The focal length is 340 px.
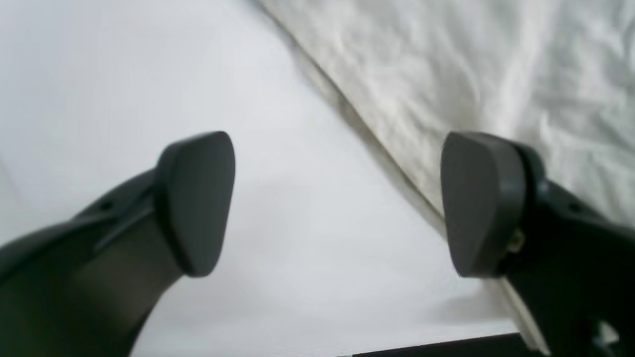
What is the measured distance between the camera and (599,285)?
0.188 ft

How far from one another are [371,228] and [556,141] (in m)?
0.112

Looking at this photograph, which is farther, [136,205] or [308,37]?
[308,37]

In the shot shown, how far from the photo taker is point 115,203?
7.8 centimetres

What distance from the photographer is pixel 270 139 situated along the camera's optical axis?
0.720 ft

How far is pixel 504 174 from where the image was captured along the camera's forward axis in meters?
0.069

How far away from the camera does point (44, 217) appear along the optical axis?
0.334 m

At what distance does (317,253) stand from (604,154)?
0.563 ft

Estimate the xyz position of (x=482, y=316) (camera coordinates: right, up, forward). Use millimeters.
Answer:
(101, -84, 199)

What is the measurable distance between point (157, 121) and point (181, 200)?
0.626 feet

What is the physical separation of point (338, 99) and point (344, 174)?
0.045m

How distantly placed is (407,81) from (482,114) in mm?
42

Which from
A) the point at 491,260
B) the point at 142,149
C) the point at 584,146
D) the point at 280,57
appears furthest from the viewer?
the point at 142,149

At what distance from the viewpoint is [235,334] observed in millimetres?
283

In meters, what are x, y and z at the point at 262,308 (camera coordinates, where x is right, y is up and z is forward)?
(-0.041, -0.099, 0.264)

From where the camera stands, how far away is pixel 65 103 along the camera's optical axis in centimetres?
28.0

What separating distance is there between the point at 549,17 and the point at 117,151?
0.968ft

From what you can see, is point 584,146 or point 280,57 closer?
point 584,146

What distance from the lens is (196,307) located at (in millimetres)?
290

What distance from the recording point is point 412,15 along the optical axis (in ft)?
0.549

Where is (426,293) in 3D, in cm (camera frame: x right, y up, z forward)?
(6.9, -7.2, 20.8)

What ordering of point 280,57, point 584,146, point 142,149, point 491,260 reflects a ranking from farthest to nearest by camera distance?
point 142,149, point 280,57, point 584,146, point 491,260

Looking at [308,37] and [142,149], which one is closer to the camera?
[308,37]
